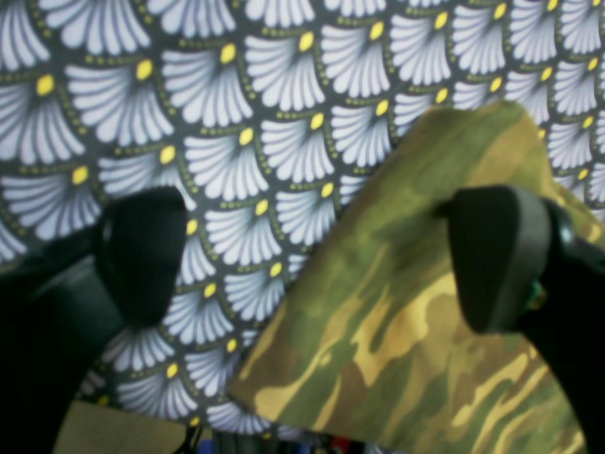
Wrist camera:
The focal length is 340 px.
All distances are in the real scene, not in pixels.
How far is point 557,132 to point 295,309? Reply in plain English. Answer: Point 557,132 and point 295,309 are 14.9cm apart.
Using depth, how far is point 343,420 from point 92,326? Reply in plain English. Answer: Straight-line distance, point 343,420 to point 92,326: 11.7cm.
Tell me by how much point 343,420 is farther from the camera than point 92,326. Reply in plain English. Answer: Point 343,420 is farther from the camera than point 92,326 by 7.7cm.
